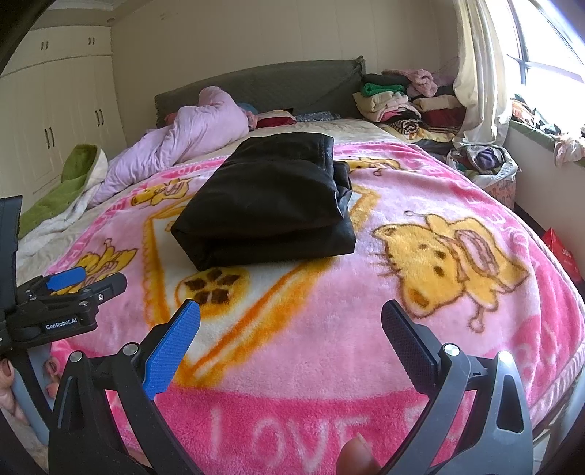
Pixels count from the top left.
What is the depth value of the spot at pixel (295, 59)?
(A) 171.6 cm
(B) 718.6 cm
(C) 351.2 cm
Answer: A
camera to the spot at pixel (199, 360) distance pls
(A) 16.7 cm
(B) 5.0 cm
(C) 9.2 cm
Answer: A
Measure how far the spot at pixel (170, 238) and the spot at pixel (372, 78) are from each other.
(A) 183.0 cm
(B) 119.6 cm
Answer: A
